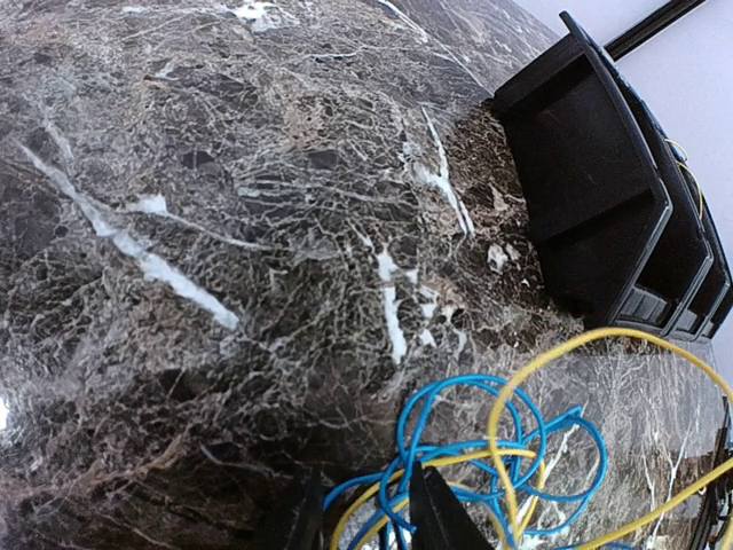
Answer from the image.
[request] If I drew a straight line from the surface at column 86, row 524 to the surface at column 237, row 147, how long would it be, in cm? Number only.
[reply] 11.8
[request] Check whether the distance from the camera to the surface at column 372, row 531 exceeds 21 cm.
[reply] no
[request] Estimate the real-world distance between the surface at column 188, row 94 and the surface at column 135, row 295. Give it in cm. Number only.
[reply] 7.2
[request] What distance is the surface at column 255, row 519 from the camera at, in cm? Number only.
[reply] 8.6
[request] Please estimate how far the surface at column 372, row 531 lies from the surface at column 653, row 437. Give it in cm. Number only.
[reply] 26.5
